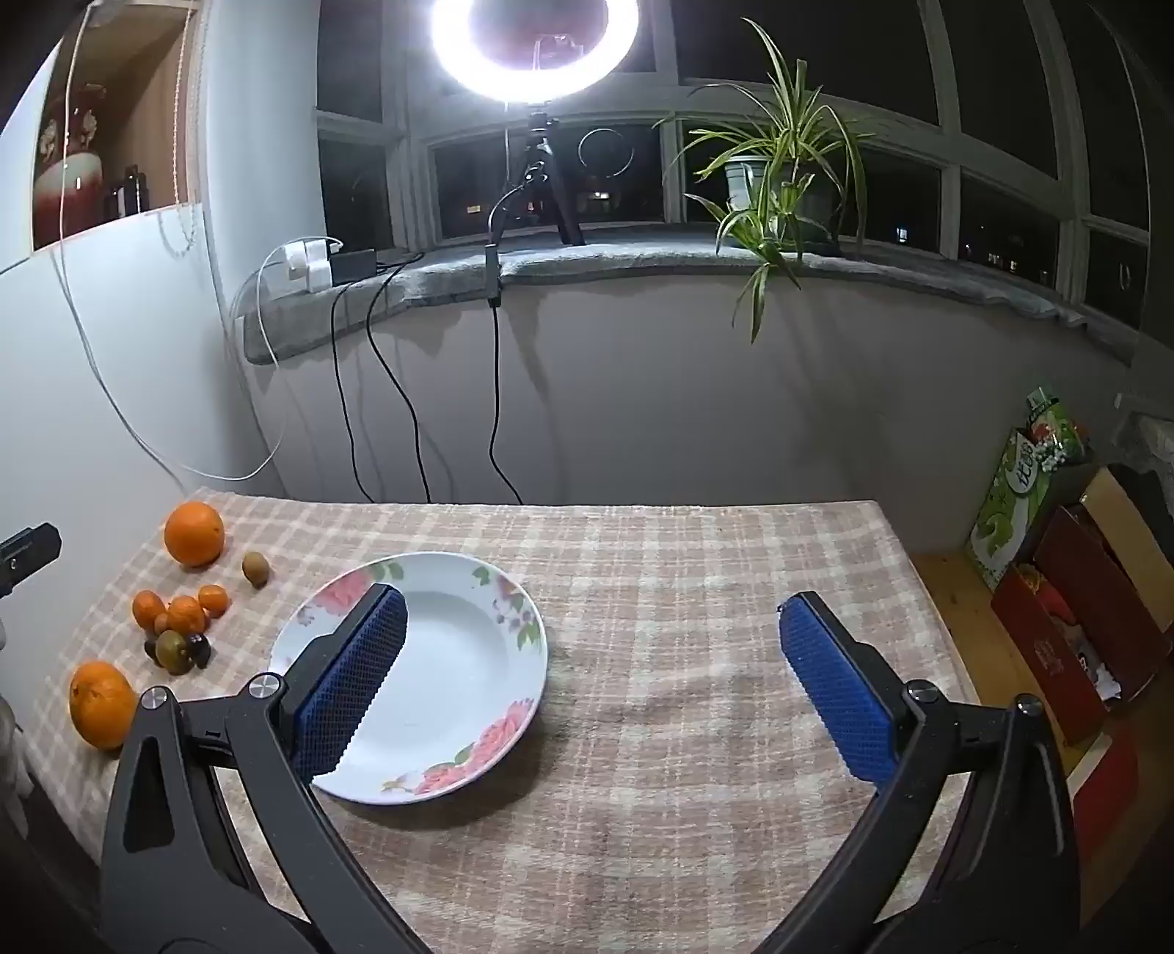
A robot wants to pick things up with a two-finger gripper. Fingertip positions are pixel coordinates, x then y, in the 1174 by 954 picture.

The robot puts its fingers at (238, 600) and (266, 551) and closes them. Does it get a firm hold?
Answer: Yes

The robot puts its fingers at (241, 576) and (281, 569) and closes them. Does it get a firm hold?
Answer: Yes

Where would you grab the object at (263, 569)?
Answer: [[240, 589], [280, 561]]

